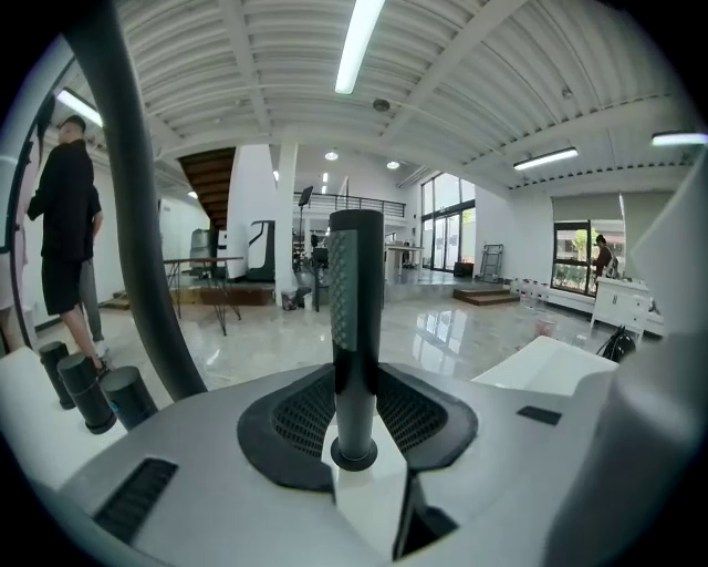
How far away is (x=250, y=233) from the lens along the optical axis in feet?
8.552

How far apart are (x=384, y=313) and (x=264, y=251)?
7.144 ft

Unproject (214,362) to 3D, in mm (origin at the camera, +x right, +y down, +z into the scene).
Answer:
(-1068, 605, 968)

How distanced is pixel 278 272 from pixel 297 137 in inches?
85.99

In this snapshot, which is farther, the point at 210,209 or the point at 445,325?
the point at 210,209

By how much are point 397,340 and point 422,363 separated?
39.7cm

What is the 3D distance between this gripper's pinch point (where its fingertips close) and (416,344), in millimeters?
1568

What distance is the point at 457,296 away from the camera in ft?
10.701

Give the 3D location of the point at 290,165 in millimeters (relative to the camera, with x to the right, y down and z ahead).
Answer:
(-1014, -1817, 2193)

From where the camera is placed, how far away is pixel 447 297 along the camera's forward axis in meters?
3.334

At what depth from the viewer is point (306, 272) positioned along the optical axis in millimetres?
2744

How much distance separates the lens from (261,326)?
1.688 m

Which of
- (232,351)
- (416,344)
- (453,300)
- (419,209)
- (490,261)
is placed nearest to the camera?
(232,351)

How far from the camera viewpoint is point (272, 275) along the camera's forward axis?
8.641ft

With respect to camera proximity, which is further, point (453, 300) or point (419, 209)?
point (419, 209)

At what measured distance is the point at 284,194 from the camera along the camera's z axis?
224.5 cm

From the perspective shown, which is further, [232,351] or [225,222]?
[225,222]

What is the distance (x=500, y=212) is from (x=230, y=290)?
6760mm

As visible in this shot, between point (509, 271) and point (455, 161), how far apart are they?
3300 millimetres

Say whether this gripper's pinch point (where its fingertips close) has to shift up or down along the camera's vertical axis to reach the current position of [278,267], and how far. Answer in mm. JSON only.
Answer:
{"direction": "up", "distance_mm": 273}

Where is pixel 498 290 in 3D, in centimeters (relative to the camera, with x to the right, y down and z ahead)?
(343.0, 19.6, 331.9)

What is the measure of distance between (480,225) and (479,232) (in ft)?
0.722

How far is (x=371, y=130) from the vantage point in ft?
7.328

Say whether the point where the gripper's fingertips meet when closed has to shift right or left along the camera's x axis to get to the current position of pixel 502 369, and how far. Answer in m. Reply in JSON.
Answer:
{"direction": "right", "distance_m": 0.259}

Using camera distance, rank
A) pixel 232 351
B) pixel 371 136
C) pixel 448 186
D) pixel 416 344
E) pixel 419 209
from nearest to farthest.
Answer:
1. pixel 232 351
2. pixel 416 344
3. pixel 371 136
4. pixel 448 186
5. pixel 419 209

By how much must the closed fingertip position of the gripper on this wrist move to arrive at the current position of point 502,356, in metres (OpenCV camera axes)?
(1.333, 0.618, 1.054)

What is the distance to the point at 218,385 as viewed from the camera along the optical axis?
76.3 centimetres
